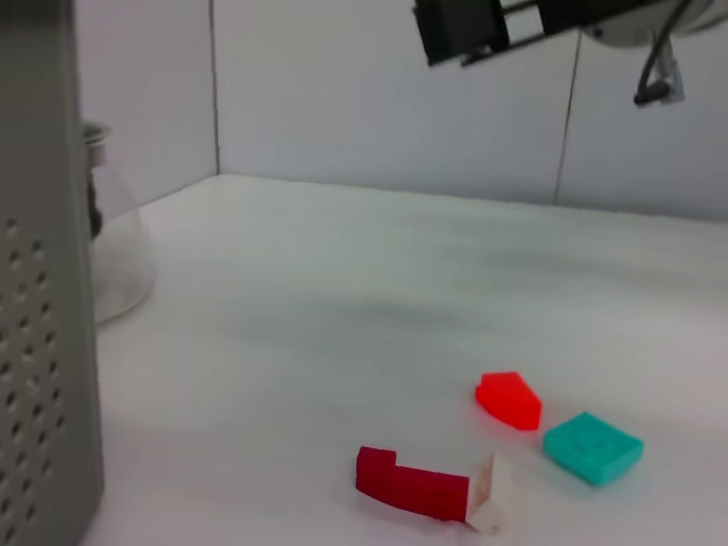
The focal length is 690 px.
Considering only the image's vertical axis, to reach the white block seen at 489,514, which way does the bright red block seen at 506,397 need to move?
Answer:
down
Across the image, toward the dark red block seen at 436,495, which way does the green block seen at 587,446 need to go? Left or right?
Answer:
left
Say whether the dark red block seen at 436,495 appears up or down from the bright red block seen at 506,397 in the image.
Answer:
down
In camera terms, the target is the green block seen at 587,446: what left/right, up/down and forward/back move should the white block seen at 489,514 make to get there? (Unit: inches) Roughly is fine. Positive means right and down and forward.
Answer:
(+2, -1, +2)
